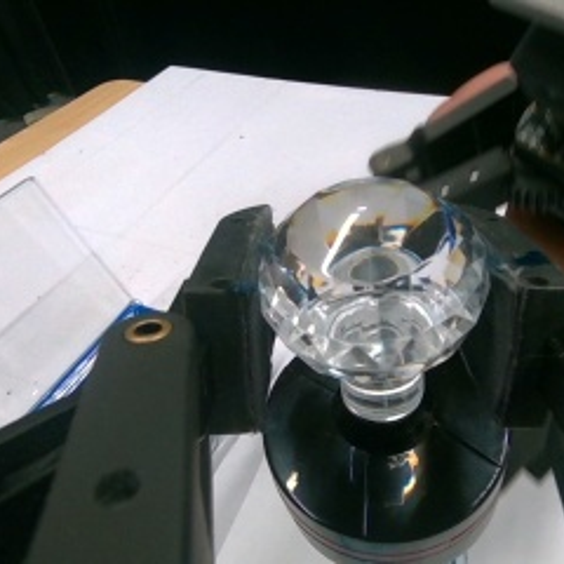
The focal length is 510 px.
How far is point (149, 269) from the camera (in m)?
0.334
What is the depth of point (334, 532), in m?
0.093
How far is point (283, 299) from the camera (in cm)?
8.6
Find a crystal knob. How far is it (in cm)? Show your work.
Location: (372, 264)
Endpoints: (304, 359), (455, 208)
Size in pixels = sqrt((455 - 304)^2 + (359 - 208)^2) = 214 px
Real size: about 3.8 cm
Distance from the camera = focal length * real size / size in pixels = 510 * 3.8 / 214 = 9.1 cm
